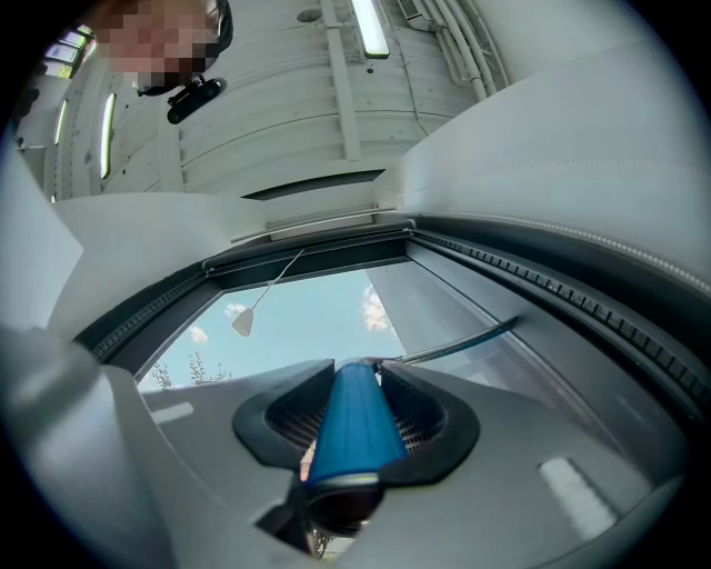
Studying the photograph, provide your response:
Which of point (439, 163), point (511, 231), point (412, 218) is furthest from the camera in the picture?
point (412, 218)

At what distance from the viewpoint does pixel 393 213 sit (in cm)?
71.5

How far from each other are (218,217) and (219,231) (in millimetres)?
64

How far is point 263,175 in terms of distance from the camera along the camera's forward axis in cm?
118.1

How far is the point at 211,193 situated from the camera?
115.0 centimetres

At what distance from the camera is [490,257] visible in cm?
20.6

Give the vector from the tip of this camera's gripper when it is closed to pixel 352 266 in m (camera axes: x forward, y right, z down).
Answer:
(0.406, -0.014, -0.092)

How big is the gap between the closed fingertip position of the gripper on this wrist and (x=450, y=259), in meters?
0.28

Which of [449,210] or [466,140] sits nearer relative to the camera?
[466,140]

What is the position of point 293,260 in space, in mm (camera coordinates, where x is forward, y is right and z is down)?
(450, -183, -51)

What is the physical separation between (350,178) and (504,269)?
1.27 metres

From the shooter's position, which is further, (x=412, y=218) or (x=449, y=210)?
(x=412, y=218)

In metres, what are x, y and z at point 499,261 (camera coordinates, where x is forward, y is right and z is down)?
(0.191, 0.192, -0.023)

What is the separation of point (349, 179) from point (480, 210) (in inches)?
44.60

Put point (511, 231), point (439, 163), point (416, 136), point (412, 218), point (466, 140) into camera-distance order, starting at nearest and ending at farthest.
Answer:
point (511, 231)
point (466, 140)
point (439, 163)
point (412, 218)
point (416, 136)

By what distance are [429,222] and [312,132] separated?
138.8 cm

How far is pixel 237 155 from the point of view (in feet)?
3.50

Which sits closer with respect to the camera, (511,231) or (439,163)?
(511,231)

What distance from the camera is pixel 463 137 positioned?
251 millimetres

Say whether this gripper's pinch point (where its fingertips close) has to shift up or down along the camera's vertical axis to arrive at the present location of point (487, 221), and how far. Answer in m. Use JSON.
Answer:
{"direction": "up", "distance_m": 0.155}

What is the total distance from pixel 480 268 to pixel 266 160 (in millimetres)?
1658

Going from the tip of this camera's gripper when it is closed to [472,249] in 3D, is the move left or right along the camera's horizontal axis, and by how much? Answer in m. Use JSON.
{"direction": "right", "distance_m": 0.191}

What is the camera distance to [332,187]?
1.06 metres

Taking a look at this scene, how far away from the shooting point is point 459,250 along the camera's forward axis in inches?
10.87

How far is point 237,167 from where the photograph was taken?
3.641ft

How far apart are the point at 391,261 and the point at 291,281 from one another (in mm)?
326

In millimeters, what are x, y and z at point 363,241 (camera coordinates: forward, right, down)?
(458, 12, -103)
